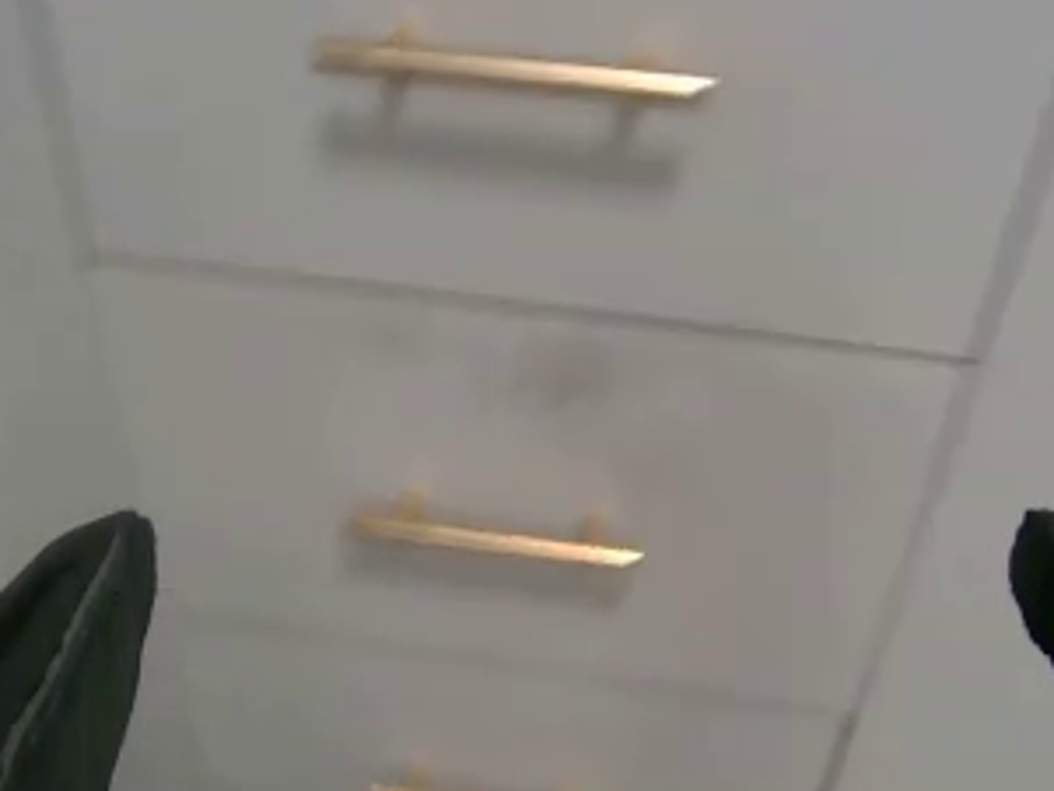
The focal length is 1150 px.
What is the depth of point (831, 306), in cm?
46.8
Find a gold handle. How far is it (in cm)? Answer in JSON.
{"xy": [397, 61], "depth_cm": 42.0}
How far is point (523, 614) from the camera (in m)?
0.605
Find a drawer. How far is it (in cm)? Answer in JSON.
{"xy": [786, 208], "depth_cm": 44.6}
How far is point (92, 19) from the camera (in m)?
0.439
